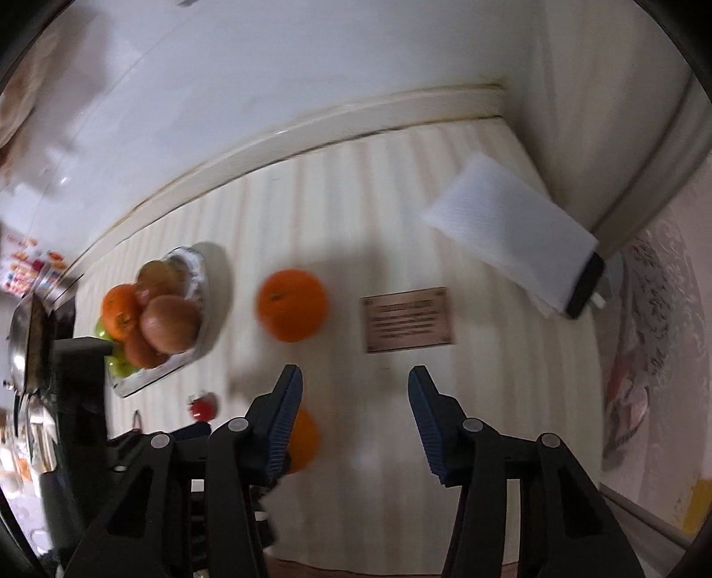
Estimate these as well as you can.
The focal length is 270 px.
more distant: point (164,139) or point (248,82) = point (164,139)
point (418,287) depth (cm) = 23.7
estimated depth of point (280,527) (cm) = 20.2
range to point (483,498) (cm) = 4.2
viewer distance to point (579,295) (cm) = 18.4
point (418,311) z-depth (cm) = 23.1
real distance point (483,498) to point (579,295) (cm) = 22.8
